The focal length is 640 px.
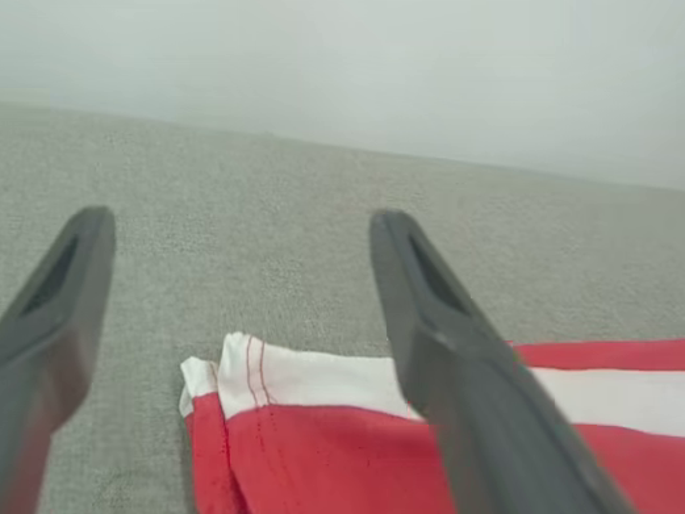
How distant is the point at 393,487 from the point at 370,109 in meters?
0.486

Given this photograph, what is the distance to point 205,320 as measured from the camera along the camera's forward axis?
27.1cm

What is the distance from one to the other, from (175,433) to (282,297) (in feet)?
0.303

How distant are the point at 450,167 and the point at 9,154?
12.57 inches

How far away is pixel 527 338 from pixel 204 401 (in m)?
0.192

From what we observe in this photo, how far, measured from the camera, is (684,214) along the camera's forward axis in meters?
0.590

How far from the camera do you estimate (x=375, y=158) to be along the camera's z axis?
47.1 cm

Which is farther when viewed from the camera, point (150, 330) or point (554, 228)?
point (554, 228)

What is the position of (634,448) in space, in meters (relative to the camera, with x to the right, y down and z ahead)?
(0.110, 0.073, 0.272)

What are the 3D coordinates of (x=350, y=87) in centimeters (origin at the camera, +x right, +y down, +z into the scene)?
(0.7, -16.9, 63.3)

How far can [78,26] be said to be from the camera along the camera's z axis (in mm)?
498

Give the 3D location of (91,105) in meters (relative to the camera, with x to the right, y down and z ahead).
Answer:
(-0.229, -0.139, 0.546)

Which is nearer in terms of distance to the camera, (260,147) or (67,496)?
(67,496)

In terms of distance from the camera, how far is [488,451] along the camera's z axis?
2.96 inches

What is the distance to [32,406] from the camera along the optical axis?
0.071m

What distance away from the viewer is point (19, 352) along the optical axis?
0.073 meters

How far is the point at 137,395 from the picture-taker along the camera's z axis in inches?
9.09

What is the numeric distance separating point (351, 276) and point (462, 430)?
0.834 feet

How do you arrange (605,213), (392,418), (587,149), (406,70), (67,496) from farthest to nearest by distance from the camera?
(587,149) > (406,70) > (605,213) > (392,418) > (67,496)

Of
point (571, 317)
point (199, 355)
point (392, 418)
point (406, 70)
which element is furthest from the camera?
point (406, 70)

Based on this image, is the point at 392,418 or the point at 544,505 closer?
the point at 544,505

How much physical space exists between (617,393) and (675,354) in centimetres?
4.8

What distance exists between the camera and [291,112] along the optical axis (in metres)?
0.627
